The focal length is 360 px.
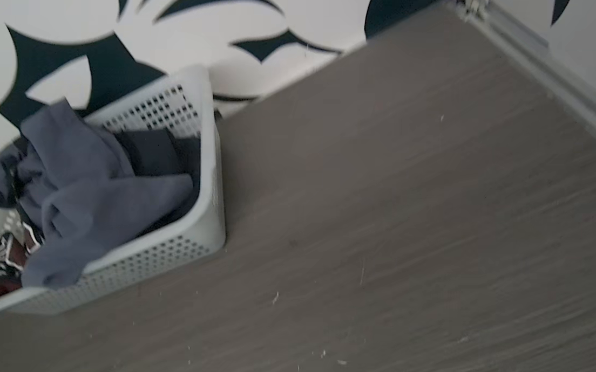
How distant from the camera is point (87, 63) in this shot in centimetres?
50.1

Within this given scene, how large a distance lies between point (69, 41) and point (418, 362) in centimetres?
55.1

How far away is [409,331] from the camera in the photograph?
0.316 metres

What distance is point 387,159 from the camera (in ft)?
1.396

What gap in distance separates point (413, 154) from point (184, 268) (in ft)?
0.992

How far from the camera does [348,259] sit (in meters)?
0.374

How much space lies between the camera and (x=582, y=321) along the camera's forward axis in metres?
0.282

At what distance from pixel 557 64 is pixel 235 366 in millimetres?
456

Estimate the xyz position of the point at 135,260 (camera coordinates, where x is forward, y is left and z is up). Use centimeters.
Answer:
(40.2, 18.7, -8.0)

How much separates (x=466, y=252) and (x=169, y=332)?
32.0cm

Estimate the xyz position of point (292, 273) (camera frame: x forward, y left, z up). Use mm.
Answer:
(387, 8, -88)

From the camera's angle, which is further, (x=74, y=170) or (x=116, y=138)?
(x=116, y=138)

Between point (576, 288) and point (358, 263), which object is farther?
point (358, 263)

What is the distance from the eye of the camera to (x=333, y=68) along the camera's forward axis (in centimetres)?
56.1

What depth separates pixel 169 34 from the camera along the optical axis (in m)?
0.501

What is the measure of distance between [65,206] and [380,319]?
332mm

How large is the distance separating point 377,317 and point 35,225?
0.422 m

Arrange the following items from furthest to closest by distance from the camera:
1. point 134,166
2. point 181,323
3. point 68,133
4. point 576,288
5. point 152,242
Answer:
point 134,166 → point 68,133 → point 181,323 → point 152,242 → point 576,288

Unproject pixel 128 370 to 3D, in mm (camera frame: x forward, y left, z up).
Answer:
(396, 193, -196)

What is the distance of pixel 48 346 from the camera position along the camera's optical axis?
1.508 ft

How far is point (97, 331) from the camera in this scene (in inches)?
17.46

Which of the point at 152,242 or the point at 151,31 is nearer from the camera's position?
the point at 152,242

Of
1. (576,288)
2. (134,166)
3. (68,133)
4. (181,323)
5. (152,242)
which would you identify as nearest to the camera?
(576,288)
